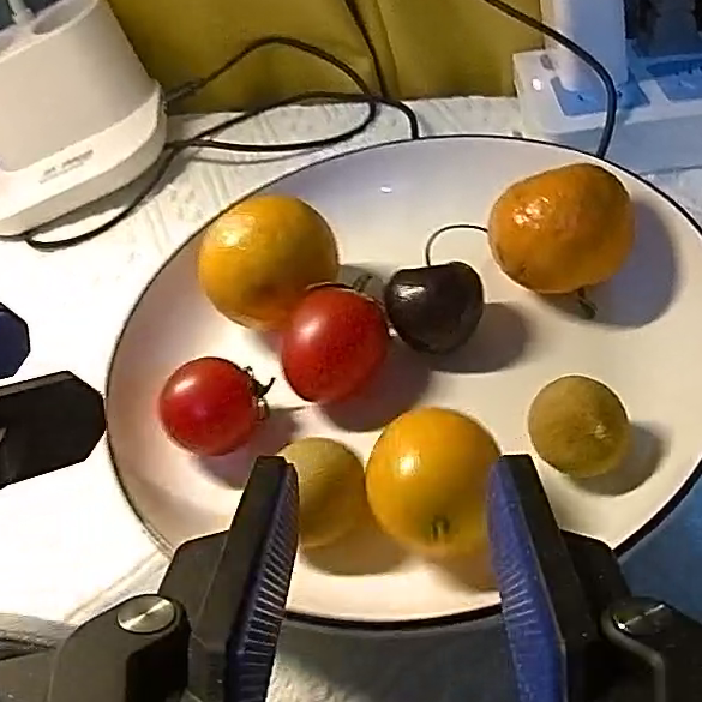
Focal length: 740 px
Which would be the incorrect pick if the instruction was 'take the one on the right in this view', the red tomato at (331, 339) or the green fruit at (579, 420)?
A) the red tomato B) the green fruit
A
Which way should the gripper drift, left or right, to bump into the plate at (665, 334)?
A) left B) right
B
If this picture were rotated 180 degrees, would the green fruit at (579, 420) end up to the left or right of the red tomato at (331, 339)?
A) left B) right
A
